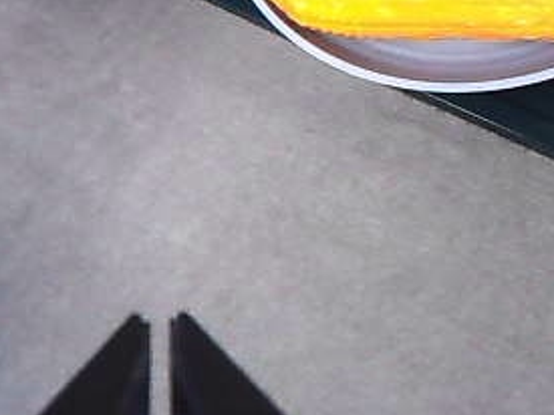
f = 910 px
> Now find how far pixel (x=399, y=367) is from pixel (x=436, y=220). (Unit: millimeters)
around 56 mm
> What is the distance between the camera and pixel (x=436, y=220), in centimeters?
around 35.6 cm
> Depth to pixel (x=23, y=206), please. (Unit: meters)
around 0.396 m
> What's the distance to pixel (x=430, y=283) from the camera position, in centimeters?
around 35.1 cm
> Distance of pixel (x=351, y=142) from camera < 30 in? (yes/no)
yes
